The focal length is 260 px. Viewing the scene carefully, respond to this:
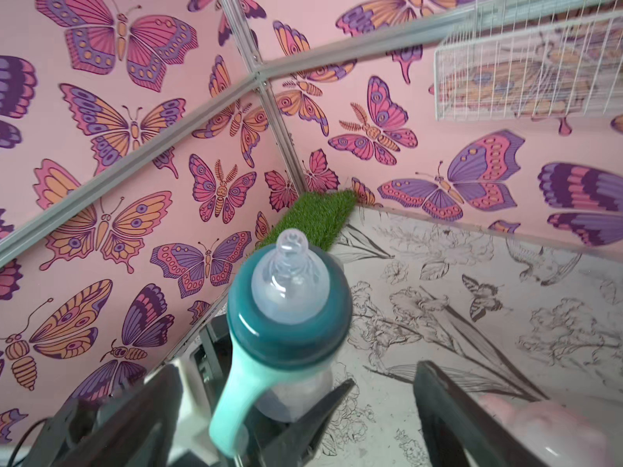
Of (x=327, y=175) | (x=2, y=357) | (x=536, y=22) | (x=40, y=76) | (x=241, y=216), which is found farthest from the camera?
(x=327, y=175)

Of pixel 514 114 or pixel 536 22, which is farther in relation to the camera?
pixel 514 114

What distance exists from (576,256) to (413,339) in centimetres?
33.4

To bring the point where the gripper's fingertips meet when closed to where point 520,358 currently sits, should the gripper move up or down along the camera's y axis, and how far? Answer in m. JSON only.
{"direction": "down", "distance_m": 0.133}

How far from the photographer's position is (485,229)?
62.3cm

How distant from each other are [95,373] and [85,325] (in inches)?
4.88

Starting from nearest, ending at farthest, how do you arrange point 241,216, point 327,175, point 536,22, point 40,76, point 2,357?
1. point 536,22
2. point 40,76
3. point 2,357
4. point 241,216
5. point 327,175

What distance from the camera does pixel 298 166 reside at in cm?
88.9

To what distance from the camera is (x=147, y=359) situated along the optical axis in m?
0.67

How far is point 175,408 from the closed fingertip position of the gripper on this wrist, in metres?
0.04

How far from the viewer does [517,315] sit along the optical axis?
1.565ft

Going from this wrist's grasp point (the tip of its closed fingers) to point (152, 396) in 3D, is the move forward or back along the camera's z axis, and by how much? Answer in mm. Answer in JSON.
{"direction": "back", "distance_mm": 19}

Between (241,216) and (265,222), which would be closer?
(241,216)

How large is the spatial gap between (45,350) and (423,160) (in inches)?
35.09

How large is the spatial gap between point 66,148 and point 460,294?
2.606 feet

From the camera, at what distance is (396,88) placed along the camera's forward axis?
1.803 feet

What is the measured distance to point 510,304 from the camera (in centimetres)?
49.3

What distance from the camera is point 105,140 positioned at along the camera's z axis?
19.79 inches

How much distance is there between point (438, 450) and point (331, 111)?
2.258 ft

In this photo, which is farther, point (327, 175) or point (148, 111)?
point (327, 175)

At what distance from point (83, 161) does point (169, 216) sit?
0.637ft

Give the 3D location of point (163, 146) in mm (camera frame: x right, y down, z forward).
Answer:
(-334, -183, 567)

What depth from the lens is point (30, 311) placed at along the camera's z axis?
474 millimetres

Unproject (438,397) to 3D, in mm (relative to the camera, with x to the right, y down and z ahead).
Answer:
(39, 47, 84)

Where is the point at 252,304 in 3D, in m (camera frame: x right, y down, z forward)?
(-0.028, 0.031, 0.122)

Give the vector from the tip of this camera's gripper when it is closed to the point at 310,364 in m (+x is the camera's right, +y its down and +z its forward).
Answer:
(0.004, 0.006, 0.023)

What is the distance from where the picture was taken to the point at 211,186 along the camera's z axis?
0.70m
